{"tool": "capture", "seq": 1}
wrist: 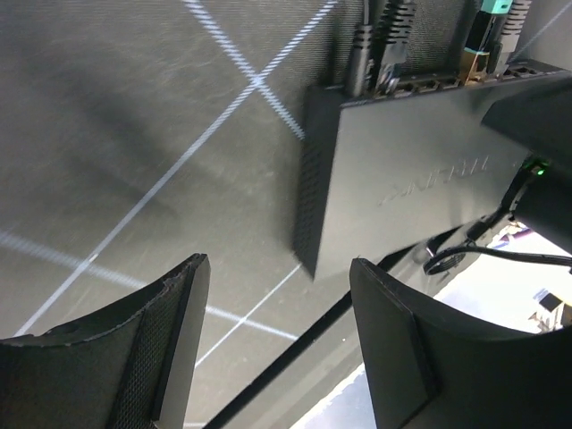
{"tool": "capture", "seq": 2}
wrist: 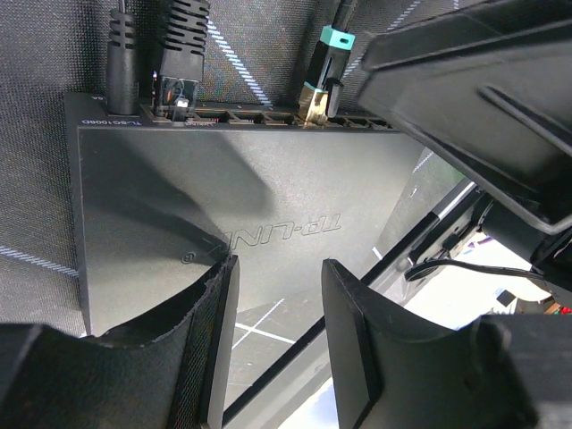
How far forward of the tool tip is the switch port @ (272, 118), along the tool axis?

3.2 centimetres ahead.

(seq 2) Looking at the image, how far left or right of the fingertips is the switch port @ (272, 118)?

Probably 0.2 centimetres left.

